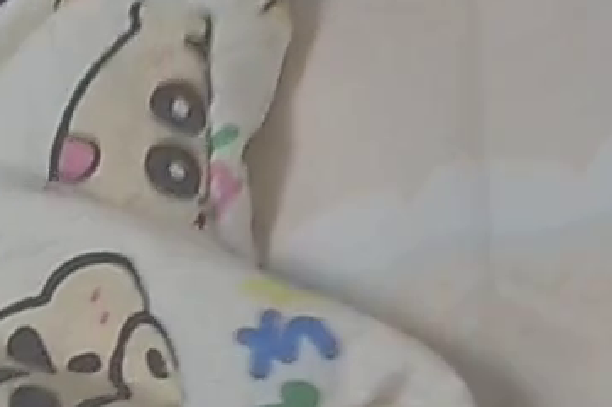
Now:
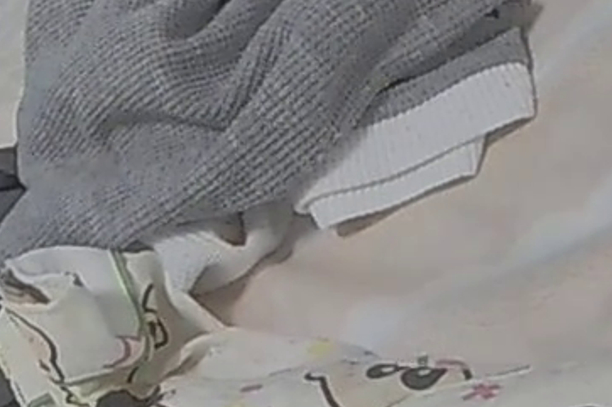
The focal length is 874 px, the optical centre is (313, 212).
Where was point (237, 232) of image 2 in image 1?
out of view
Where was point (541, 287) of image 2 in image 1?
out of view
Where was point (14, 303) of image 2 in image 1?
out of view
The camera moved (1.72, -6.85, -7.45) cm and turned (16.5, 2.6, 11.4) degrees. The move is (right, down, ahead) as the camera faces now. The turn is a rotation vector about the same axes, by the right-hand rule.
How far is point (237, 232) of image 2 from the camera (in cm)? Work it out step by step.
Same point in image 1: out of view, so can't triangulate
Depth ≈ 30.3 cm
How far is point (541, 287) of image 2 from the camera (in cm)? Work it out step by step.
Same point in image 1: out of view, so can't triangulate
Depth ≈ 22.8 cm
